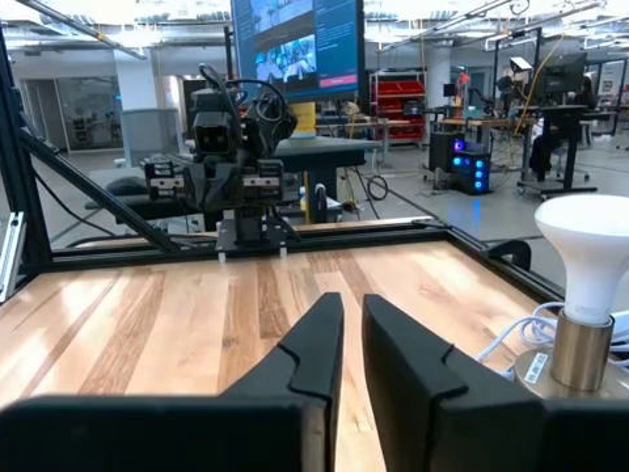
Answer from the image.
> I need to know which of the surface at 586,316 and the surface at 461,53 is farther from the camera. Tell me briefly.
I'd go with the surface at 461,53.
> Give the depth of the surface at 616,92 relative to the camera. Tell me briefly.
Roughly 18.6ft.
> Are the camera and the surface at 489,379 separated by more than 0.11ft? Return a boolean.
true
> The surface at 95,80 or the surface at 603,133: which one is farther away from the camera? Tell me briefly.
The surface at 603,133 is more distant.
> how far is the surface at 461,53 from the surface at 95,80 in real life
Tell me briefly.
Close to 15.3ft.
> Could you check if the surface at 291,346 is closer to the camera than 0.19ft? Return a boolean.
false
